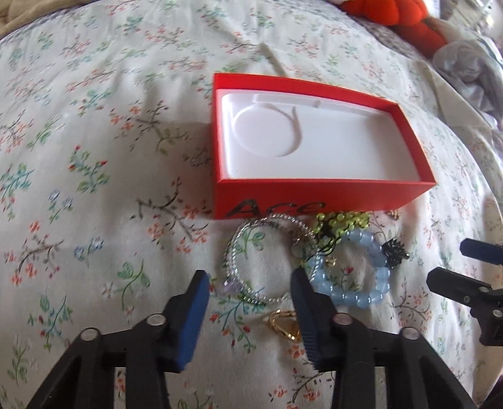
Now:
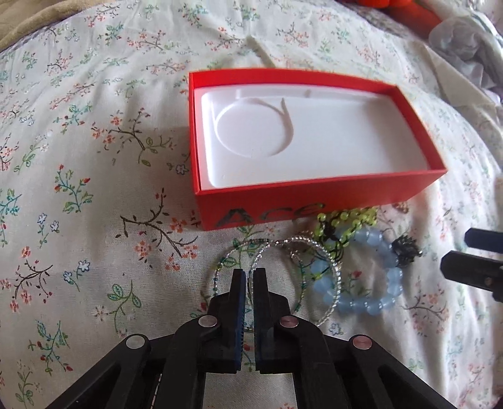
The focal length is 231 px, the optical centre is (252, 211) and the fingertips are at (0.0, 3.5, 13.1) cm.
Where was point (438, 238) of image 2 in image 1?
[424, 246]
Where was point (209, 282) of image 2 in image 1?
[216, 266]
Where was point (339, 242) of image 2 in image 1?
[334, 239]
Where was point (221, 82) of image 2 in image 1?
[241, 85]
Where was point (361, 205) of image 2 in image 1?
[356, 208]
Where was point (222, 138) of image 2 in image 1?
[238, 136]
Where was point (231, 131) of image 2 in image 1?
[246, 130]
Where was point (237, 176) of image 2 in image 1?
[250, 171]
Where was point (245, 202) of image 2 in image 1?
[257, 194]
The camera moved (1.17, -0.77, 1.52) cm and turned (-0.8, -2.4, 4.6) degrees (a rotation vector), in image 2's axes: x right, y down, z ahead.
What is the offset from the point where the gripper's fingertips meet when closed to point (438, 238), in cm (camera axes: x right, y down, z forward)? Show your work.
In image 1: (424, 246)
Lens distortion: too large to triangulate
Depth ≈ 16.9 cm
Right of the camera ≈ 18.1 cm
Down from the camera ≈ 2.6 cm
From the fingertips = (right, down, depth) - fingertips = (18.1, 2.6, 16.9) - (0.0, 3.5, 13.1) = (18.1, -0.9, 3.8) cm
Would closing now pinch that exact spot? no
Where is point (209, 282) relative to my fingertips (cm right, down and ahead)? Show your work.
In image 1: (216, 266)
Lens distortion: small
With the camera's turn undone = (216, 266) rotated by (0.8, 2.4, -4.6) degrees = (230, 265)
Shift in x = 230 - 209 = 21 px
Pixels from centre = 230 - 252 = -22 px
Depth = (focal length × move right - pixels from centre × move ahead) / shift = (231 × 1.17 - (-22) × 1.52) / 21 = (270.27 - (-33.44)) / 21 = 303.71 / 21 = 14.5 cm
Right of the camera ≈ -2.8 cm
Down from the camera ≈ 4.6 cm
From the fingertips = (right, down, depth) - fingertips = (-2.8, 4.6, 14.5) - (0.0, 3.5, 13.1) = (-2.8, 1.1, 1.4) cm
Would closing now pinch that exact spot? maybe
